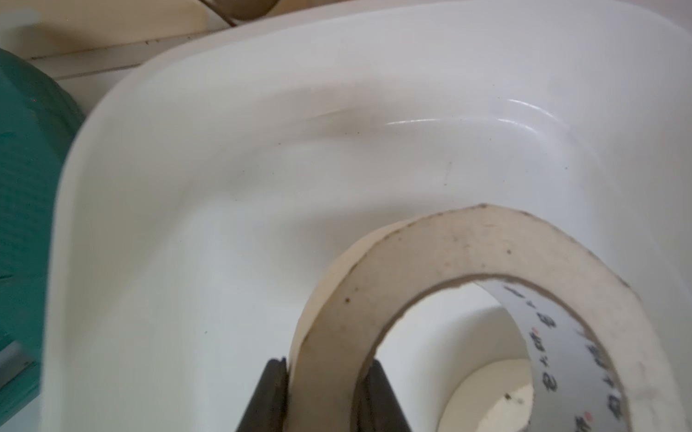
In the real scene, the point at (567, 150) and the point at (58, 298) are separated by 30.4 centimeters, point to point.
In this photo, of the point at (219, 164) and the point at (58, 298), the more distant one is the point at (219, 164).
The point at (79, 300) appears at a camera distance of 12.8 centimeters.
The distance between the lens and the point at (366, 22) is 15.6 centimeters.
distance from the point at (184, 179) to the point at (79, 300) is roughly 9.3 centimeters
The camera sees the point at (567, 150) at a depth of 22.8 centimeters.
The distance separating the point at (219, 164) and the point at (366, 22) is roughly 13.1 centimeters.
